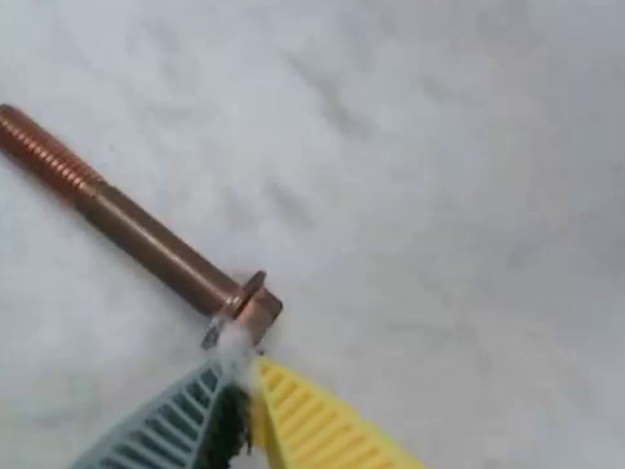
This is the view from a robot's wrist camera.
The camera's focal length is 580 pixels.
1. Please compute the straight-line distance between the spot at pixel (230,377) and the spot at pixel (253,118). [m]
0.056m
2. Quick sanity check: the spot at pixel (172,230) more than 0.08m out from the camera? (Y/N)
Y
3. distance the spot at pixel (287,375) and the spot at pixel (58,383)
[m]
0.057m
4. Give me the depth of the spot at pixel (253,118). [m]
0.128m
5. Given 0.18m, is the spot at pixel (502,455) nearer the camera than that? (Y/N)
Y
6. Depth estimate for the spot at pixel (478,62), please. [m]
0.128m
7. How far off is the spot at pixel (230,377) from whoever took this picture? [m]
0.116m
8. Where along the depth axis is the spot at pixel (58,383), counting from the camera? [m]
0.132m
